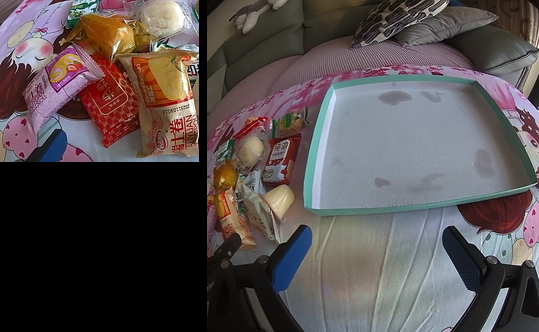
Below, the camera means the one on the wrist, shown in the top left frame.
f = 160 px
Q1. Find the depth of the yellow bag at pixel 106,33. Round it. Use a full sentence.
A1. The range from the camera to the yellow bag at pixel 106,33 is 16 cm.

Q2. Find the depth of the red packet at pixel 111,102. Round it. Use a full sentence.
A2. The range from the camera to the red packet at pixel 111,102 is 16 cm.

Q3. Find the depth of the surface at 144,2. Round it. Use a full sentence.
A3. The range from the camera to the surface at 144,2 is 18 cm.

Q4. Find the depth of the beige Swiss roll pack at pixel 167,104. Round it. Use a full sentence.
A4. The range from the camera to the beige Swiss roll pack at pixel 167,104 is 10 cm.

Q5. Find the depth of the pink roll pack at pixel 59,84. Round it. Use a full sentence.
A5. The range from the camera to the pink roll pack at pixel 59,84 is 15 cm.

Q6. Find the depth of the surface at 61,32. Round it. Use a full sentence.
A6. The range from the camera to the surface at 61,32 is 24 cm.

